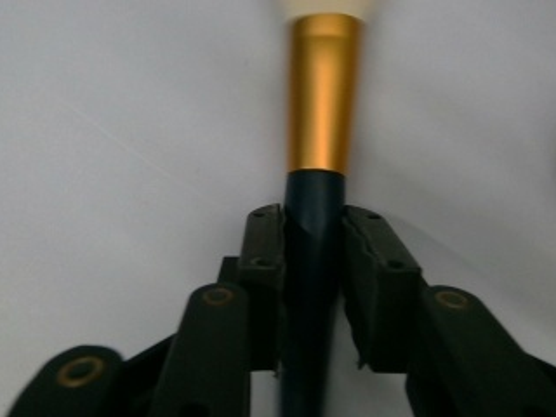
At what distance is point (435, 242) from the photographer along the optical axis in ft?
0.367

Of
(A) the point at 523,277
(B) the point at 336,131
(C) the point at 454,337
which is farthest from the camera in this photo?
(A) the point at 523,277

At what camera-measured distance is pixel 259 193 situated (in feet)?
0.381

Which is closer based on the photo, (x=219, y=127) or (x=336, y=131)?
(x=336, y=131)

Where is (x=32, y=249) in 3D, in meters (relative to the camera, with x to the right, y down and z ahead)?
(-0.077, 0.013, 0.116)

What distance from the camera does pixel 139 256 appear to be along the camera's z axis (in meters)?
0.114

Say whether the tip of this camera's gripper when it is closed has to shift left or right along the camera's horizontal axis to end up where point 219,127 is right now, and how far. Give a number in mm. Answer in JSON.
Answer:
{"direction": "left", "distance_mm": 26}

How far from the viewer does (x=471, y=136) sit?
0.117 meters

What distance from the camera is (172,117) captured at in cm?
12.1

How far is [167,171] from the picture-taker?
118 millimetres

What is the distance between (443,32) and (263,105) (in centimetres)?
6.4

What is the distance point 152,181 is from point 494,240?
0.105 m

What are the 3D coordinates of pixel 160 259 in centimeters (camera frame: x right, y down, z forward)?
(-3.6, 1.6, 11.4)

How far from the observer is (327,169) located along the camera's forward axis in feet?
0.288

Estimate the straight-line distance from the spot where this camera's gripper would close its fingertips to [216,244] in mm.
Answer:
27

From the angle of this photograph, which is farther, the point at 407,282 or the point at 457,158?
the point at 457,158

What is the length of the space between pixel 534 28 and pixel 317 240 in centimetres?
10.6

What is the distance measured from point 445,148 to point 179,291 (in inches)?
3.61

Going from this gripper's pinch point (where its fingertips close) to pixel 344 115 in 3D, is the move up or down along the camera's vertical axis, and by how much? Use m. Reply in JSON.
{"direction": "up", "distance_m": 0.028}

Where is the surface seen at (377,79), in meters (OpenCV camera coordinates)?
(0.032, -0.042, 0.121)

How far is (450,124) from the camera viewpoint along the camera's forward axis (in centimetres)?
11.8

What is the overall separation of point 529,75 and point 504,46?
1.2 centimetres

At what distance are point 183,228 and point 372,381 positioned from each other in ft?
0.229

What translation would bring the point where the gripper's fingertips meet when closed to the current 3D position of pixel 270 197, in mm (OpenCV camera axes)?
(-10, -10, 3)

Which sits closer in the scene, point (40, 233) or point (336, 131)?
point (336, 131)

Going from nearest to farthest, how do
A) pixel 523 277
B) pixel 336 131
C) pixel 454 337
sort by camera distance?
pixel 454 337, pixel 336 131, pixel 523 277

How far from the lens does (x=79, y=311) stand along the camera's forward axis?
0.112 meters
